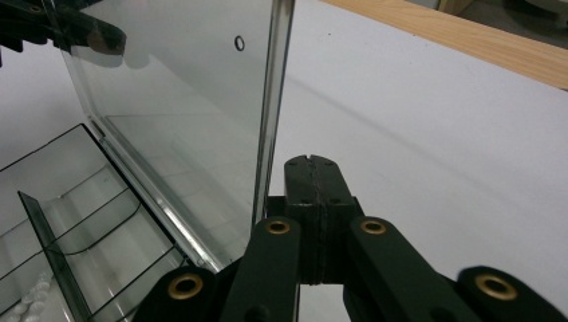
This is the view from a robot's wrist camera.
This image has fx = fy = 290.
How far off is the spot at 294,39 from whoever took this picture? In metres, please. 0.318 m
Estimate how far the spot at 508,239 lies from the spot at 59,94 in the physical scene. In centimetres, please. 41.1 cm
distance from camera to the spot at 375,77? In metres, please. 0.267 m
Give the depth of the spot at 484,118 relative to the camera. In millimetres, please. 226 mm
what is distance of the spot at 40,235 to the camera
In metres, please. 0.179 m
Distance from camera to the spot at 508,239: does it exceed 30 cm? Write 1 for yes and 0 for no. 0
